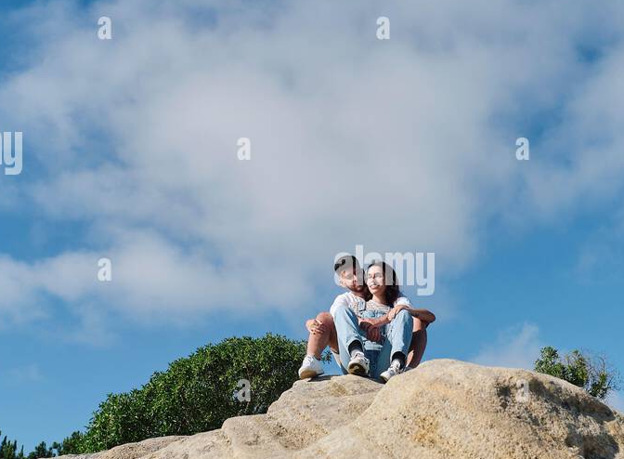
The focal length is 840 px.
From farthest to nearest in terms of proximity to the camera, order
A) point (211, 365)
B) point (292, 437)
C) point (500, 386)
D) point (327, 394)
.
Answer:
point (211, 365) > point (327, 394) > point (292, 437) > point (500, 386)

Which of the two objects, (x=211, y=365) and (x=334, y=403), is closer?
(x=334, y=403)

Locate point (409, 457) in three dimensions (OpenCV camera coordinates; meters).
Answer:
(0.47, 1.10, 3.97)

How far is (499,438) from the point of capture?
3836mm

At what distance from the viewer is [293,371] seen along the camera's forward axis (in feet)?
50.8

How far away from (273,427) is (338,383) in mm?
2369

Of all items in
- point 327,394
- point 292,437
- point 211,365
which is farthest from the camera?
point 211,365

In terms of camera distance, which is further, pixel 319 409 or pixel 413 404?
pixel 319 409

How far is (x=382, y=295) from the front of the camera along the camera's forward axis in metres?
8.72

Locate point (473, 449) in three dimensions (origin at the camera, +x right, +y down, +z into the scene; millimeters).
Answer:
(758, 1035, 3845)

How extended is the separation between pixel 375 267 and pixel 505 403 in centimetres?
473

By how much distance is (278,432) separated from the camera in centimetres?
510

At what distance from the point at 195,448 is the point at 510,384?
2.10 m

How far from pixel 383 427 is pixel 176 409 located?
1150 centimetres

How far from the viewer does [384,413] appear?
424 cm

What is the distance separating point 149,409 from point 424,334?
8.01 m

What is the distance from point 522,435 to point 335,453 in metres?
0.94

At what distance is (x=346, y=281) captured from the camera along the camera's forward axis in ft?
28.9

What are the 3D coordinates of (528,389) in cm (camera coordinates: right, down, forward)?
(110, 81, 415)

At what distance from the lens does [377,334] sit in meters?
8.48

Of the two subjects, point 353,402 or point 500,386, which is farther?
point 353,402

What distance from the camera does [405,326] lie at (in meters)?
8.35

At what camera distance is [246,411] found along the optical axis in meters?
15.1
